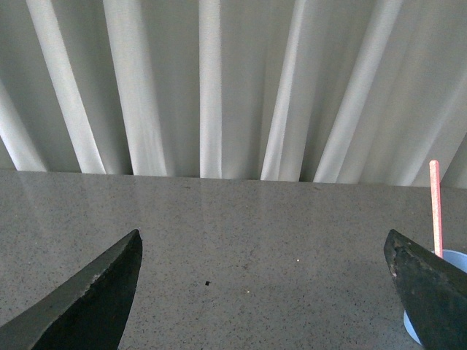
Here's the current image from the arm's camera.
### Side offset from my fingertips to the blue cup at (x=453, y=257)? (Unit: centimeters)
24.4 right

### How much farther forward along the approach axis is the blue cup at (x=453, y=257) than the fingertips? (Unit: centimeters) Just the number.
16.4

